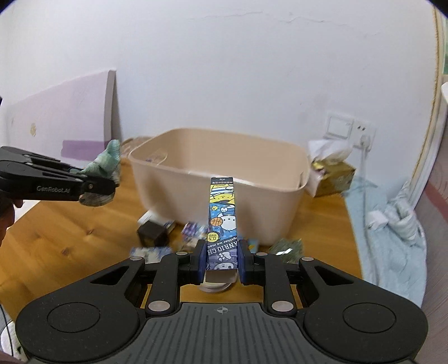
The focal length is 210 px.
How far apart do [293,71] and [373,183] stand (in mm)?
464

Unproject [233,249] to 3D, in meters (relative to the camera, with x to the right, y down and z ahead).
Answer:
(0.007, 0.034, 0.135)

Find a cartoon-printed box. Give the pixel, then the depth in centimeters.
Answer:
(222, 213), 16.4 centimeters

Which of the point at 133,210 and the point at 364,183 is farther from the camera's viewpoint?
the point at 364,183

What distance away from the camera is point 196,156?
0.49 m

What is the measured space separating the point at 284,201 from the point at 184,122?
56.0 centimetres

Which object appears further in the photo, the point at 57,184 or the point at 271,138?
the point at 271,138

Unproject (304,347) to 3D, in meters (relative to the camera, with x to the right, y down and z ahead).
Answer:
(0.020, 0.037, 0.039)

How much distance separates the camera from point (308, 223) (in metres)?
0.38

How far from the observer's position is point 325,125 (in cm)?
56.3

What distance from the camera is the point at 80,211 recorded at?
0.38 meters

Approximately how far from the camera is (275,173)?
0.44 meters

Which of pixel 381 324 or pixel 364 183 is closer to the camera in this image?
pixel 381 324

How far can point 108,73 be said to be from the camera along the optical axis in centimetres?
61.8

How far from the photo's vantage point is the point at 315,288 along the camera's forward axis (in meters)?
0.07

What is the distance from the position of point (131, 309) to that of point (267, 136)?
656 millimetres

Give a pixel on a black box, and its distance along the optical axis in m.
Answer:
(152, 233), 0.301 m

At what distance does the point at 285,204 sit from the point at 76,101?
3.128 ft

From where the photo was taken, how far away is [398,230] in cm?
41.6
